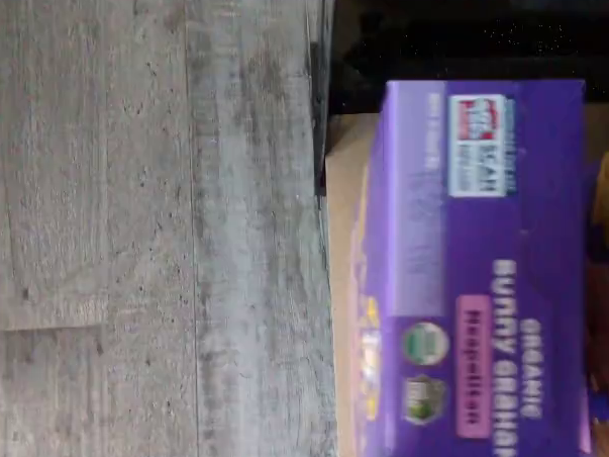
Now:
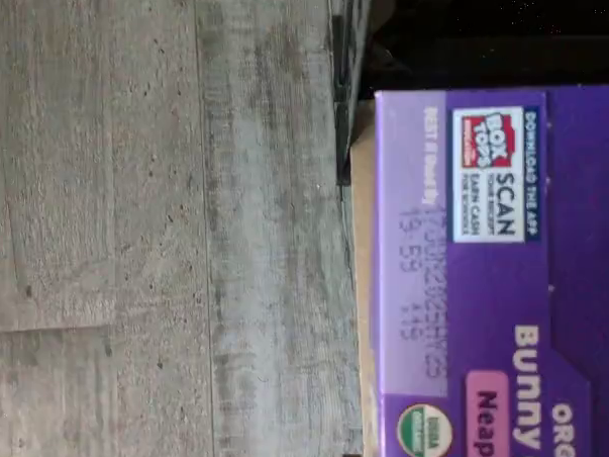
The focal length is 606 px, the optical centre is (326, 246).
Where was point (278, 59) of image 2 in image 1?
[260, 81]
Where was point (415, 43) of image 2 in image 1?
[379, 63]
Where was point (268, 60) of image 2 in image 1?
[252, 82]
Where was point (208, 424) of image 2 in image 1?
[193, 417]
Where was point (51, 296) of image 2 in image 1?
[46, 298]
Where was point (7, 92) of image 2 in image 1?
[10, 110]
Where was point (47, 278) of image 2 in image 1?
[43, 281]
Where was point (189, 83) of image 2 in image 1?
[179, 102]
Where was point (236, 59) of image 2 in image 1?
[223, 81]
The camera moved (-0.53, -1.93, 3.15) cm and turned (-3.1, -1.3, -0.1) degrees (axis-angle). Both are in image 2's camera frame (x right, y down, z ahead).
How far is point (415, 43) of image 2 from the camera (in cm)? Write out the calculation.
Match in image 1: (379, 63)
Lens distortion: small
Without the rotation = (379, 63) rotated by (3.1, 1.3, 0.1) degrees = (394, 26)
Parallax in x = 394 - 415 = -21 px
Pixels from centre = 394 - 326 = 68 px
Depth = (focal length * move right - pixels from centre * move ahead) / parallax = (606 * (-0.53) - 68 * 3.15) / (-21) = (-321.18 - 214.2) / (-21) = -535.38 / (-21) = 25.5 cm
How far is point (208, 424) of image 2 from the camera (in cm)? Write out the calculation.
Match in image 1: (193, 417)
Lens distortion: small
Without the rotation = (193, 417) rotated by (3.1, 1.3, 0.1) degrees = (209, 381)
Parallax in y = 381 - 424 = -43 px
Pixels from centre = 381 - 246 = 135 px
Depth = (focal length * move down - pixels from centre * move ahead) / parallax = (606 * (-1.93) - 135 * 3.15) / (-43) = (-1169.58 - 425.25) / (-43) = -1594.83 / (-43) = 37.1 cm
